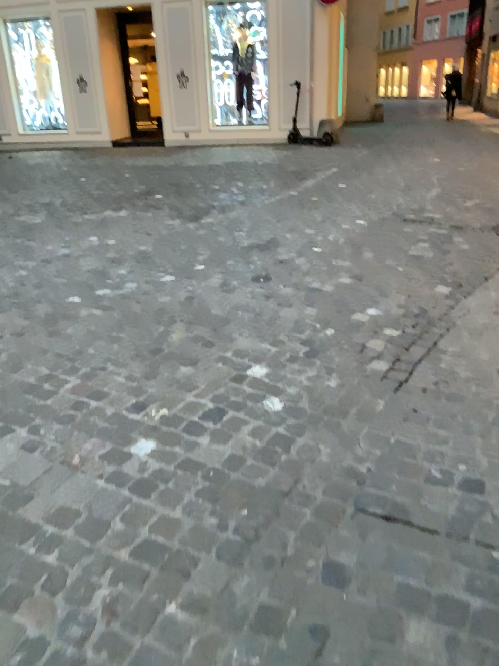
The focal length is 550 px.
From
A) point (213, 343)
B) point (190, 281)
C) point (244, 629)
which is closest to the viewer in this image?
point (244, 629)

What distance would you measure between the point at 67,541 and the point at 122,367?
1.10 meters

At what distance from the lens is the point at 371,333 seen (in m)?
2.98

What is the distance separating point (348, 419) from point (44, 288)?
253 cm

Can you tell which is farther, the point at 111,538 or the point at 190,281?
the point at 190,281

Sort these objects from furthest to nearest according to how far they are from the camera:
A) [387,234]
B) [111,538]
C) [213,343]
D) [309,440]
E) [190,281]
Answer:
[387,234], [190,281], [213,343], [309,440], [111,538]

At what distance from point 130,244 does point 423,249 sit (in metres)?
2.44

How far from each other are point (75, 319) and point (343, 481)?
2.01 m

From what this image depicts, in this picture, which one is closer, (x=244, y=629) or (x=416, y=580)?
(x=244, y=629)

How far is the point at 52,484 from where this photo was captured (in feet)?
6.24

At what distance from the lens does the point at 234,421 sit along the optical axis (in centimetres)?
223

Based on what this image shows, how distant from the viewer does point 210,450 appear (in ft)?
6.77

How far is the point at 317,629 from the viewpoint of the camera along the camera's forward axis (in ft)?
4.51

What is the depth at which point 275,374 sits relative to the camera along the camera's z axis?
2586mm

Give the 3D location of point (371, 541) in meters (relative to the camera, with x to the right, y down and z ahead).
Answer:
(0.36, 0.64, 1.63)

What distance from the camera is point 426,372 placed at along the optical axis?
2.57 m

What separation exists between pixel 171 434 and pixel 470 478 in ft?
3.58

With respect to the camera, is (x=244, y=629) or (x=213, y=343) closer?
(x=244, y=629)

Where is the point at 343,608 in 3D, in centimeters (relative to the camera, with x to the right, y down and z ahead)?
(24, 73, 142)

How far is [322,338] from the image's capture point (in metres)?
2.93

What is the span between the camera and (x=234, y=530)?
170 centimetres

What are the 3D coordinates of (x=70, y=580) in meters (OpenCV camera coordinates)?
(-0.50, 0.71, 1.54)

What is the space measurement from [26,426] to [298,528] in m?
1.20
